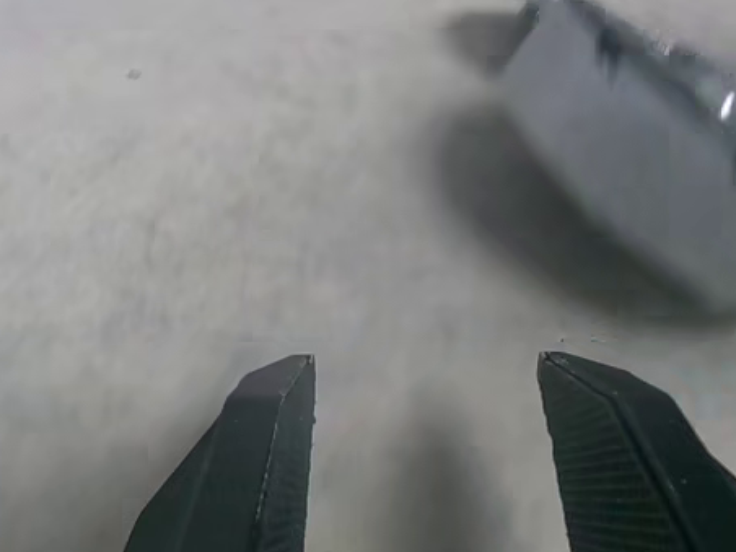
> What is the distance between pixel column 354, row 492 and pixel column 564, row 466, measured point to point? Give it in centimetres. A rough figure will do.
3 cm.
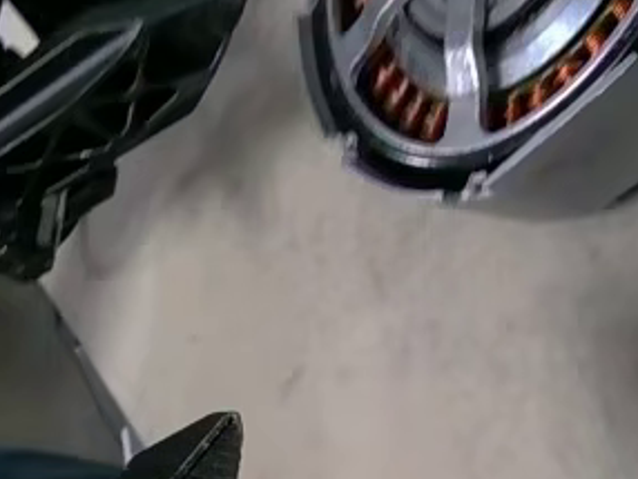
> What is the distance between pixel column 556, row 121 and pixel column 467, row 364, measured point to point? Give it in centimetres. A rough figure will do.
6 cm.
